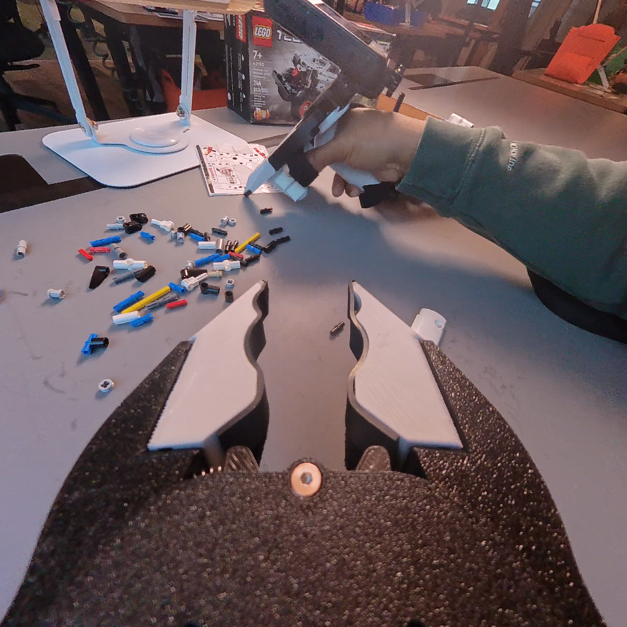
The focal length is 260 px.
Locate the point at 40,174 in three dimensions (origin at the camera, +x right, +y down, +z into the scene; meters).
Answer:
(-0.308, -0.157, 0.297)

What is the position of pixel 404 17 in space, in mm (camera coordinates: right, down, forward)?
(862, -2807, 2495)

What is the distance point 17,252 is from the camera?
22.1 centimetres

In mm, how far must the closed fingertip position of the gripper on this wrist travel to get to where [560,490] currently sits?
216

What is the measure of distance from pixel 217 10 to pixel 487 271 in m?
0.45

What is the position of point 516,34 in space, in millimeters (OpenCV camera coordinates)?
(1848, -2534, 2392)

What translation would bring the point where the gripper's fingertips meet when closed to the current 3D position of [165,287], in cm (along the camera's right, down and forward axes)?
(-12.7, -0.8, 7.2)

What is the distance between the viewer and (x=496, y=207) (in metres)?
0.26

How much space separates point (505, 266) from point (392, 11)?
322.0cm

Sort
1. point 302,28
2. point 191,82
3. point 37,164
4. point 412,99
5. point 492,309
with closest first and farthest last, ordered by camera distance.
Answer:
point 302,28 < point 492,309 < point 37,164 < point 191,82 < point 412,99

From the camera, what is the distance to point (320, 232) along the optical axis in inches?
12.43

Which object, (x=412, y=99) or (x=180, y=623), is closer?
(x=180, y=623)

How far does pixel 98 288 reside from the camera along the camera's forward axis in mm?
218

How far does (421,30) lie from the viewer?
2633mm

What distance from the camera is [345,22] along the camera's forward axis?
0.743 feet

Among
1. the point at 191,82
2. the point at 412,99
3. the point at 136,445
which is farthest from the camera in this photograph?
the point at 412,99

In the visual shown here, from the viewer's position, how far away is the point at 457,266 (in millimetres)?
317

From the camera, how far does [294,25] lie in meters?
0.22

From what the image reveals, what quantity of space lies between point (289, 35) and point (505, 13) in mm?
3401

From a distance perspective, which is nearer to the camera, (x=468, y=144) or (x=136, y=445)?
(x=136, y=445)

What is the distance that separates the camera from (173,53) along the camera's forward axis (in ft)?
5.51

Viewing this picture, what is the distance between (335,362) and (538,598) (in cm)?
17.3

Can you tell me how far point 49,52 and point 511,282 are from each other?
13.732 ft

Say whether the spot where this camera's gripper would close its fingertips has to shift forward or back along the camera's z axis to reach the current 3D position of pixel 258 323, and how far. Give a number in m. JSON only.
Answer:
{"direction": "back", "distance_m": 0.049}

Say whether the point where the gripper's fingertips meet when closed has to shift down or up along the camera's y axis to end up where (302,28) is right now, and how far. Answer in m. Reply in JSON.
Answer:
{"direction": "up", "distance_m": 0.222}

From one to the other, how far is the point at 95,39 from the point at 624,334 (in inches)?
152.89

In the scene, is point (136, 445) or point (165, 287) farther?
point (165, 287)
